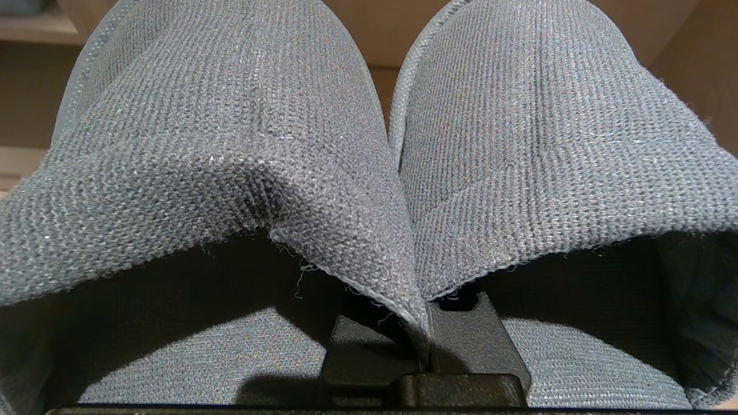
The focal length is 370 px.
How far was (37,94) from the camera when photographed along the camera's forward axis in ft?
2.95

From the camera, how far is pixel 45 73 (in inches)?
36.84

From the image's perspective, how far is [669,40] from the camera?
98.7 centimetres

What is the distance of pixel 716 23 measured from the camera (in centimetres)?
85.9

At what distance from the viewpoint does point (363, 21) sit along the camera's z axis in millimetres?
1007

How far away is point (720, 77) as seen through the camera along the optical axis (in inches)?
33.15

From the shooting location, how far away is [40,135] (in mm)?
842
